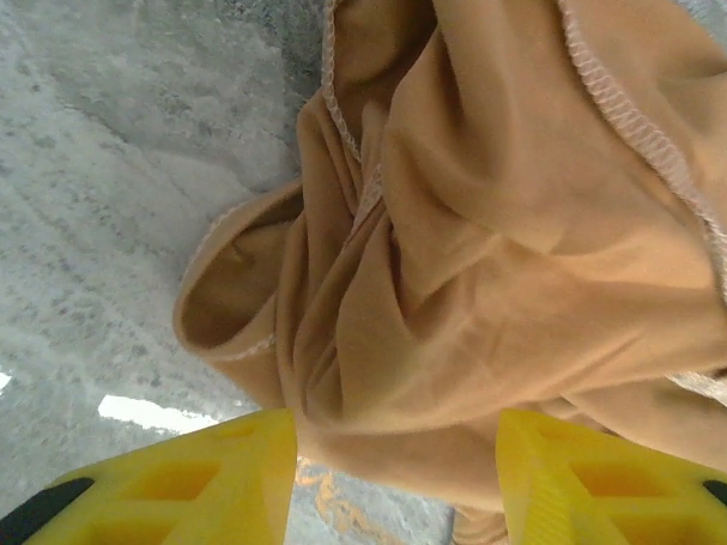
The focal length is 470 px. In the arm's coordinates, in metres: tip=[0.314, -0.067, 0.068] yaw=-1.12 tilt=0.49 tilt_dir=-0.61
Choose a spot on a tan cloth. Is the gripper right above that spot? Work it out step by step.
Tan cloth: at (533, 149)
Where the gripper would land: (376, 411)
Error right in the image ≈ 0.035 m
Error up in the image ≈ 0.055 m
Image right, in the arm's axes = (cos(yaw), sin(yaw)) = (cos(-1.12), sin(-1.12)) = (0.436, -0.900)
Image up, in the arm's axes = (-sin(yaw), cos(yaw)) = (0.900, 0.436)
Move = error right × image right + error up × image up = 0.035 × (0.436, -0.900) + 0.055 × (0.900, 0.436) = (0.065, -0.008) m
Goal = tip + move = (0.314, -0.067) + (0.065, -0.008) = (0.379, -0.075) m
Length of the move = √(0.065² + (-0.008)²) = 0.065 m
Lined up (within 0.02 m)? 0.065 ≥ 0.02, so no
